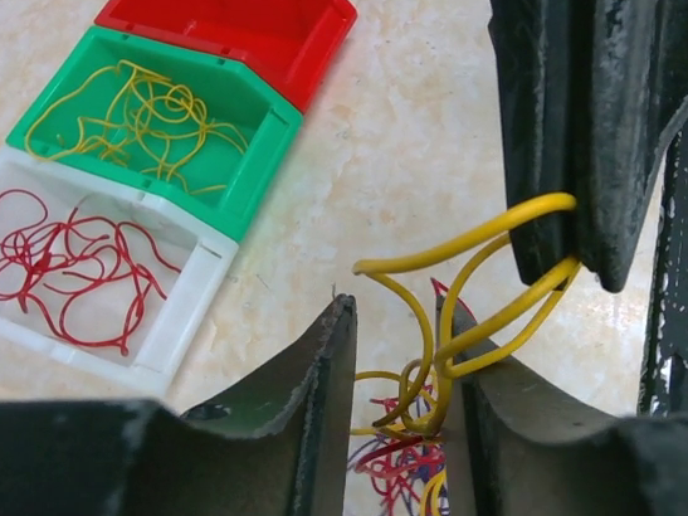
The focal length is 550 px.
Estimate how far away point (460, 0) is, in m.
0.528
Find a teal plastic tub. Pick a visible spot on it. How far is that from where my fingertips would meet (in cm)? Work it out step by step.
Where the fingertips would meet: at (395, 311), depth ≈ 14.9 cm
Teal plastic tub: at (254, 113), depth ≈ 44.9 cm
Forward = object depth - fingertip depth = 44.9 - 14.9 = 30.0 cm
Right of the fingertips ≈ -11.6 cm
Down from the fingertips ≈ -12.4 cm
Straight-line distance = √(forward² + right² + down²) = √(30.0² + (-11.6)² + (-12.4)²) = 34.5 cm
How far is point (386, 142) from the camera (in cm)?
46.8
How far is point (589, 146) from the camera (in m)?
0.063
